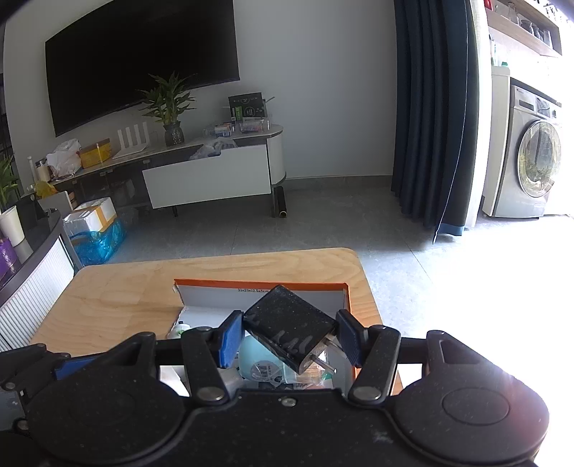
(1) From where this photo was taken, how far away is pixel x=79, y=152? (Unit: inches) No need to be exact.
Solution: About 48 in
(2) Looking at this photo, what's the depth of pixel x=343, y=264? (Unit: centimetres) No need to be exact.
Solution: About 42 cm
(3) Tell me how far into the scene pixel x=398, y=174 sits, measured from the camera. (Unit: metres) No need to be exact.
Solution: About 1.38 m
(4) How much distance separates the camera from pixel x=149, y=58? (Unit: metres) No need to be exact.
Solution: About 1.04 m
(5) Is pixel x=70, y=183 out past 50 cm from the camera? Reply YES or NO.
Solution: YES
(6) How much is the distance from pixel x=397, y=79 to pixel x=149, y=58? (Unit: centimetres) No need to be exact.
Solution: About 137 cm
